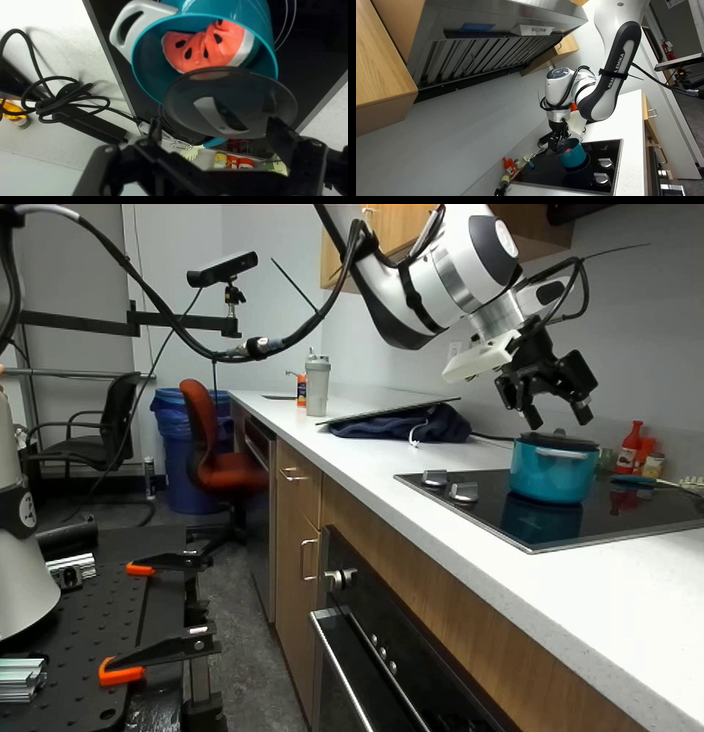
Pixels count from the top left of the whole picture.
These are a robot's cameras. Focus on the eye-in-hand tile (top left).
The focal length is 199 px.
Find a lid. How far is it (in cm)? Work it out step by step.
Position in the image: (231, 106)
Endpoints: (162, 100), (297, 105)
Apparent size = √((297 - 162)² + (105 - 100)²) = 135 px
Physical size ≈ 10.1 cm
Distance = focal length · physical size / apparent size = 199 · 10.1 / 135 = 14.9 cm
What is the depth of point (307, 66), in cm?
22.4
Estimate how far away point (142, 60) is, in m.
0.175
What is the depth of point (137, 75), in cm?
17.2
